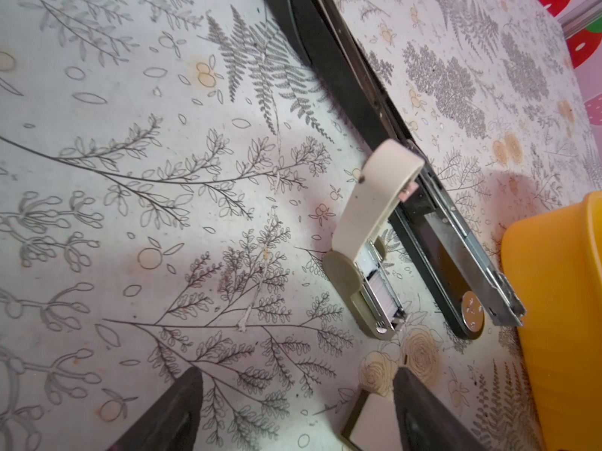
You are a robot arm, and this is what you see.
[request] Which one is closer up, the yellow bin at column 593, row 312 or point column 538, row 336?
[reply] The yellow bin at column 593, row 312
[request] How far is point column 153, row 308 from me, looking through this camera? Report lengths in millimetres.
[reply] 106mm
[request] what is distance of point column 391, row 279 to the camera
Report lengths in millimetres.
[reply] 174mm
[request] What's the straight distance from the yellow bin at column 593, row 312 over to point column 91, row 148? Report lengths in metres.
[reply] 0.321m
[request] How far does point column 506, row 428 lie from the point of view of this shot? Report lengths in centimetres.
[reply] 20.0cm
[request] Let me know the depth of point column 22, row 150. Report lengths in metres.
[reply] 0.098m
